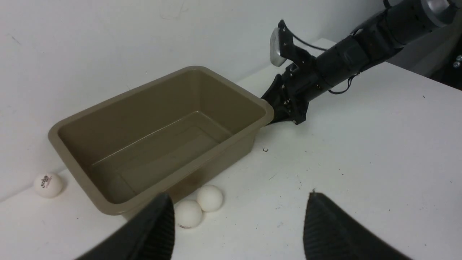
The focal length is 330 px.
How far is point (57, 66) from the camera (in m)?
0.48
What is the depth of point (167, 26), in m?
0.57
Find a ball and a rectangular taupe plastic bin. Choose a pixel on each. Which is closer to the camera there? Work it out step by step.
Ball: at (209, 193), depth ≈ 48.5 cm
Rectangular taupe plastic bin: at (151, 142), depth ≈ 61.9 cm
Depths: 48.5 < 61.9
Answer: ball
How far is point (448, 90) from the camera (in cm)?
76.5
